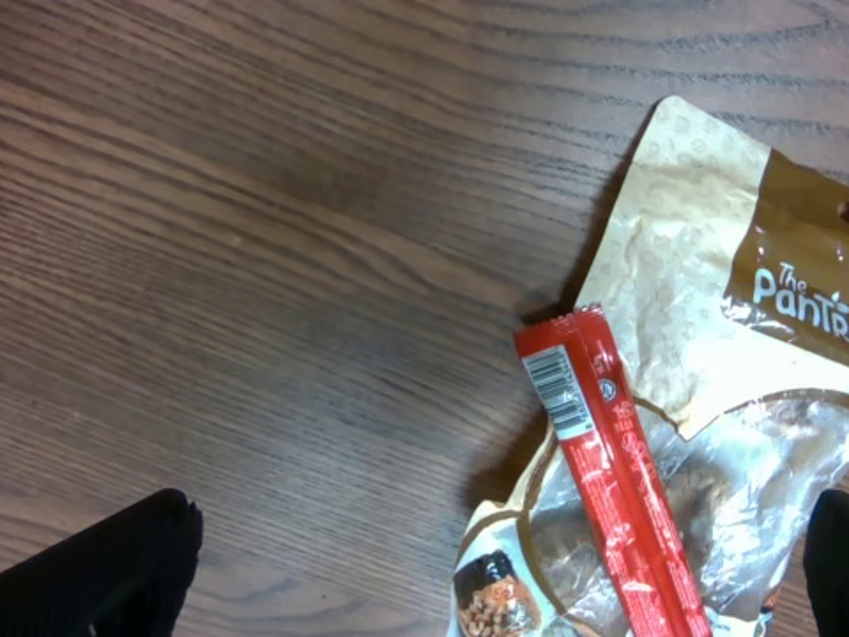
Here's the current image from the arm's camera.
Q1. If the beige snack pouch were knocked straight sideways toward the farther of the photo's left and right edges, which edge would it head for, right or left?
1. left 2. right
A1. 1

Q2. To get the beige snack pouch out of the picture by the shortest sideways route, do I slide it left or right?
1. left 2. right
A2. 2

